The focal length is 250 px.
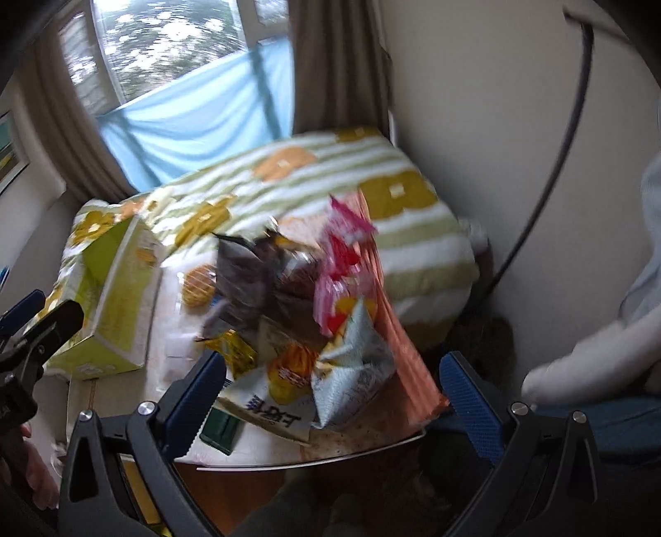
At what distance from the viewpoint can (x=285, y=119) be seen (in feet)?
4.31

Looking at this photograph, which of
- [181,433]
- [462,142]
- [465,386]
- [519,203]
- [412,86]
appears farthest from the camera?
[412,86]

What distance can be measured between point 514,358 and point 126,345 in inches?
42.29

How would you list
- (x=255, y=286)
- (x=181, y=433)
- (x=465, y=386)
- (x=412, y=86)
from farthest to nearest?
(x=412, y=86)
(x=255, y=286)
(x=465, y=386)
(x=181, y=433)

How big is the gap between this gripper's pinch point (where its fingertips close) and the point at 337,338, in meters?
0.10

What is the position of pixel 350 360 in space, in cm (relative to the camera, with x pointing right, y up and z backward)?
(1.7, -6.4, -20.4)

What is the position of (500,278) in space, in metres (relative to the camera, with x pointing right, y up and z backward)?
(0.445, 0.013, -0.562)

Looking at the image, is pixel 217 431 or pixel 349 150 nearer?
pixel 217 431

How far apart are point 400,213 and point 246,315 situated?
24.03 inches

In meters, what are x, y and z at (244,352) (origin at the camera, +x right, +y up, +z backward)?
(-0.103, -0.083, -0.286)

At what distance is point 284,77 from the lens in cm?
109.1

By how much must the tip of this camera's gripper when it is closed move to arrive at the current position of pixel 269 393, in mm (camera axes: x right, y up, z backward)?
(-60, -71, -98)

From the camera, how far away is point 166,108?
991 mm

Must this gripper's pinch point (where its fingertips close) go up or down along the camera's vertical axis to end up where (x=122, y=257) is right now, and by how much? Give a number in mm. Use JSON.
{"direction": "up", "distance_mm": 79}

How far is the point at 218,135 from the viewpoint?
125.3 centimetres

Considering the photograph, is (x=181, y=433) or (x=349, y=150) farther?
(x=349, y=150)

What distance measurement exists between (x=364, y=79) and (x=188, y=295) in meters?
1.39

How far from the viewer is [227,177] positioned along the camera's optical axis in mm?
1032

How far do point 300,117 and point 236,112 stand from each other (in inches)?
15.84

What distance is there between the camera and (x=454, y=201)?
907 millimetres

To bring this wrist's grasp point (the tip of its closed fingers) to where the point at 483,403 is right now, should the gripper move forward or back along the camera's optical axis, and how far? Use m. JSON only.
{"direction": "back", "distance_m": 0.055}

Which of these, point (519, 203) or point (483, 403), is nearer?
point (483, 403)

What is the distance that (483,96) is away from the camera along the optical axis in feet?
1.62

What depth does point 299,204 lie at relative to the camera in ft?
2.70

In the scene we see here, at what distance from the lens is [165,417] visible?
0.07 meters

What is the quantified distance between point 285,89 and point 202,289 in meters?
1.37

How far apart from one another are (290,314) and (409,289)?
0.41m
